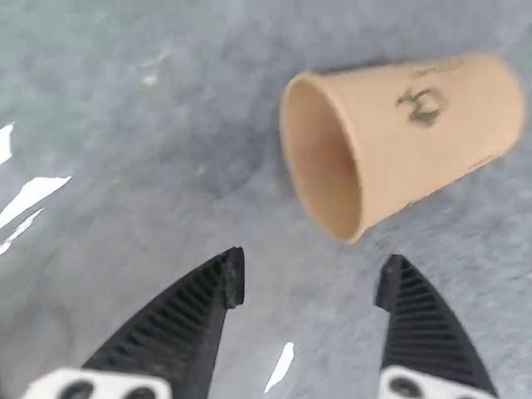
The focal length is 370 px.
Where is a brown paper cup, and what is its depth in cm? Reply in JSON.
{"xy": [376, 137], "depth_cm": 13.2}
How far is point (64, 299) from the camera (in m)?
0.202
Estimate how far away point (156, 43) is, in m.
0.177
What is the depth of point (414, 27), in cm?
20.0
